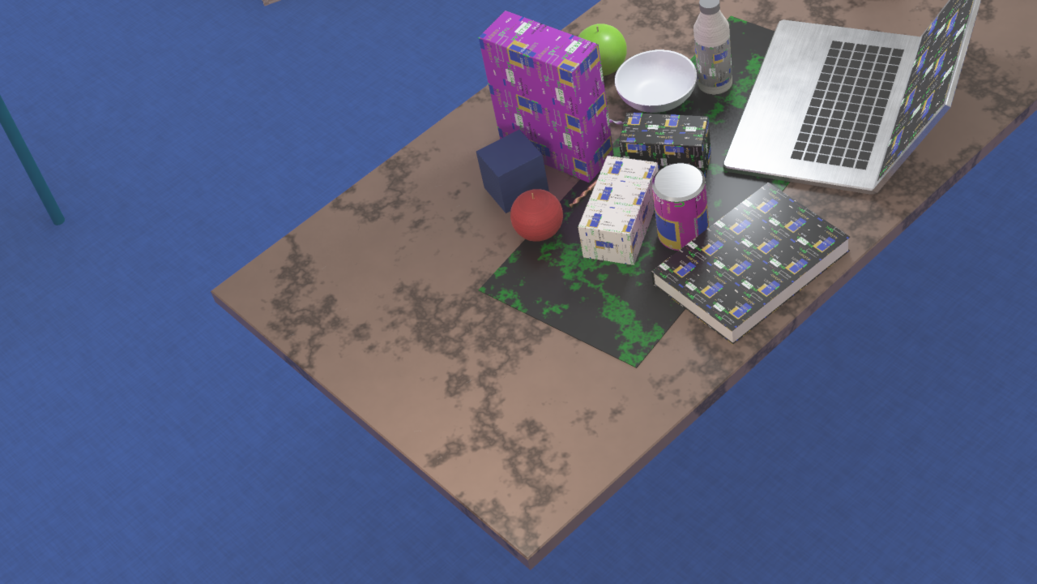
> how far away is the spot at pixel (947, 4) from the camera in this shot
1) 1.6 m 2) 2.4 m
2
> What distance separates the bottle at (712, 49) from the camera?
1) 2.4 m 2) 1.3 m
1
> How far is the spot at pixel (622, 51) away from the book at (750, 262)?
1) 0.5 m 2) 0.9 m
1
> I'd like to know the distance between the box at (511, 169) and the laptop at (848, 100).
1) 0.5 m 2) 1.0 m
1
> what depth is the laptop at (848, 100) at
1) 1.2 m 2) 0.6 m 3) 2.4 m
3
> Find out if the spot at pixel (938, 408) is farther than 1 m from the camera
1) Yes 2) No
1
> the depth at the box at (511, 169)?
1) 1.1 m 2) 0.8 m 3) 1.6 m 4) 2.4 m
4
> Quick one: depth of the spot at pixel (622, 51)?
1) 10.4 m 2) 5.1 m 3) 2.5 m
3
